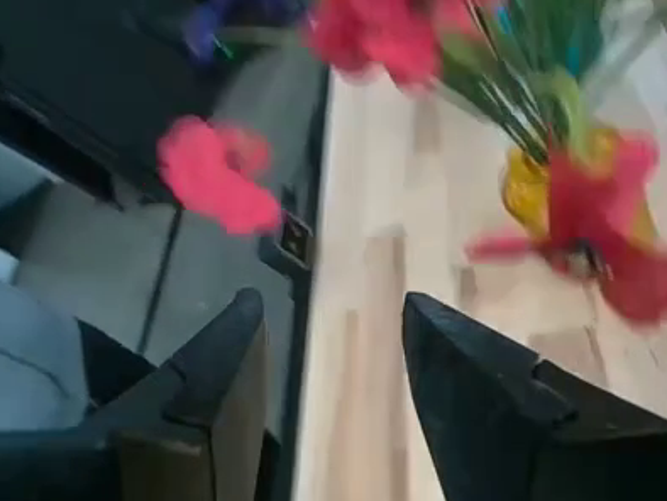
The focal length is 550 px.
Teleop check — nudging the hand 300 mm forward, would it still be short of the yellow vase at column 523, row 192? No
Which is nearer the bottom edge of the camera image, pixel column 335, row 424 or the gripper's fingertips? Pixel column 335, row 424
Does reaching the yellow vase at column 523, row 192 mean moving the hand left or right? Right
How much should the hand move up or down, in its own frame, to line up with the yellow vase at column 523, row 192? Down 43 mm
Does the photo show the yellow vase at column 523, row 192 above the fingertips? Yes
